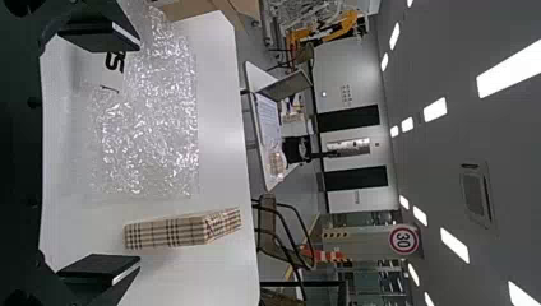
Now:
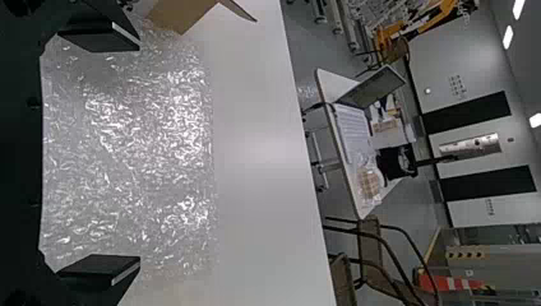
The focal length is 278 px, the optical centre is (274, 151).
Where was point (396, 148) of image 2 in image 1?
[297, 138]
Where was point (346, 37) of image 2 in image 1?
[263, 32]
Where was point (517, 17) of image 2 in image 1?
[392, 48]
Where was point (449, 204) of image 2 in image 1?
[329, 193]
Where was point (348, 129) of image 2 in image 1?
[265, 116]
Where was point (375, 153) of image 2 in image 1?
[282, 140]
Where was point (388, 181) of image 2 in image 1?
[289, 165]
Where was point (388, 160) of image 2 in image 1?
[290, 147]
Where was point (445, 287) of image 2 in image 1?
[319, 259]
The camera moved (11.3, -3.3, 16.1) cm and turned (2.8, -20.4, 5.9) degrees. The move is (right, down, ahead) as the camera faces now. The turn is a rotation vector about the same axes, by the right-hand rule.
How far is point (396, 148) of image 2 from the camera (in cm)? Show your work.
Same point in image 1: (297, 138)
Lens distortion: small
Without the rotation = (297, 138) rotated by (-2.8, 20.4, -5.9) degrees = (403, 143)
Disparity in x = 403 - 396 = 7 px, too small to triangulate
Depth ≈ 136.7 cm
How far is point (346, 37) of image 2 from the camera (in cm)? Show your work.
Same point in image 1: (263, 32)
Lens distortion: small
Without the rotation = (263, 32) rotated by (-2.8, 20.4, -5.9) degrees = (352, 40)
Disparity in x = 352 - 346 = 6 px, too small to triangulate
Depth ≈ 414.5 cm
